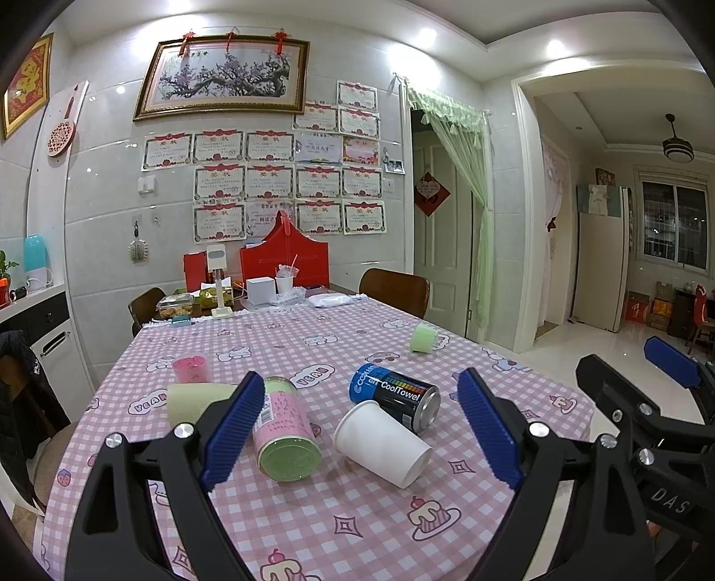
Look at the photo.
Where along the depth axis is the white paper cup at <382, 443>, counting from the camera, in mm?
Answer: 240 millimeters.
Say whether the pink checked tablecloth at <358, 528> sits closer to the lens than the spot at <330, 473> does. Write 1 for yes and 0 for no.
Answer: 1
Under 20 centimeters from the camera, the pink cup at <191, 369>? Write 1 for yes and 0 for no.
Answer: 0
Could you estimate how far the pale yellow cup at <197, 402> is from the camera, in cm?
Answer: 26.7 centimeters.
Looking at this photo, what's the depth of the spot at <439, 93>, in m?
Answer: 1.609 meters.
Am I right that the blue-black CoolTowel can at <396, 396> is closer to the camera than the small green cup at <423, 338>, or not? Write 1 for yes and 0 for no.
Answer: 1
